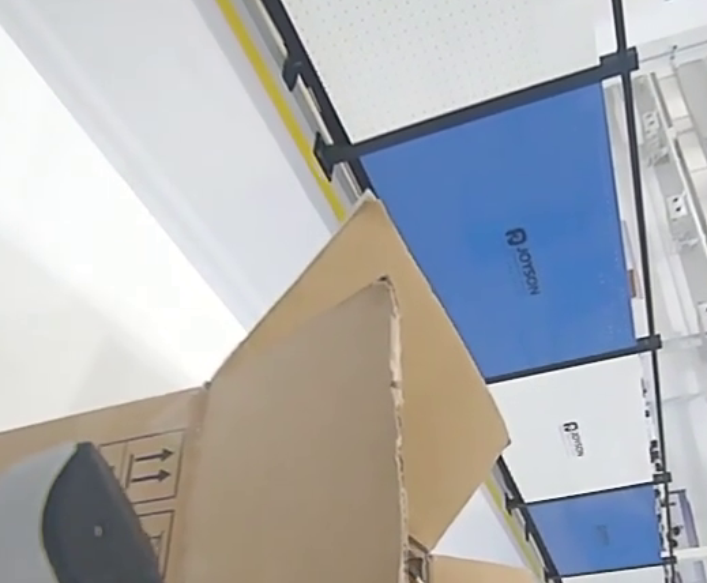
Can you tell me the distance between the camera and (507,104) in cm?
241.0

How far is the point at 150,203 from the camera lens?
1.659 metres

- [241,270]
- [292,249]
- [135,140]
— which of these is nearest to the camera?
[135,140]

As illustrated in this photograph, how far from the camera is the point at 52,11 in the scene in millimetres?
1549

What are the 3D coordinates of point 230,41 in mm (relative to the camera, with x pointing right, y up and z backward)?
(-359, 728, -2218)

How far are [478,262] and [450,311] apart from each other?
29.2 centimetres

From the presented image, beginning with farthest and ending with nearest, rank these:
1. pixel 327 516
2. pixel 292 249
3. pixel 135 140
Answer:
1. pixel 292 249
2. pixel 135 140
3. pixel 327 516

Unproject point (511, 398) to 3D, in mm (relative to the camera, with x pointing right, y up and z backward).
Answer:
(828, -542, -3352)

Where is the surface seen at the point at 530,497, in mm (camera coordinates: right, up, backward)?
(1123, -1281, -3916)

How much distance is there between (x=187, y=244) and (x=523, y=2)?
1.293 metres

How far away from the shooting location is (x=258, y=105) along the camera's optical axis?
2.279 m

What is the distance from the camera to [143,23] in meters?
1.840

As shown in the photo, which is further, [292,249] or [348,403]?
[292,249]

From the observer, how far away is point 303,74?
7.967 feet

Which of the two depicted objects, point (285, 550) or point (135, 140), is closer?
point (285, 550)

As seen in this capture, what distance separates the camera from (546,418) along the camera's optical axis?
3.418m

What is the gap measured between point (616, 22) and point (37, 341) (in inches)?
87.26

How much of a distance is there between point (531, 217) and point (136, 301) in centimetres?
233.9

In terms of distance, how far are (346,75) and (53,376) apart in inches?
84.10

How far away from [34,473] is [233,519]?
15.1 cm

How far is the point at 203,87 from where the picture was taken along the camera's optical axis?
2.009m

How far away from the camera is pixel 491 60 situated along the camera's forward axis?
233.1cm

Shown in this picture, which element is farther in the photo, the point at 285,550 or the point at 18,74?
the point at 18,74
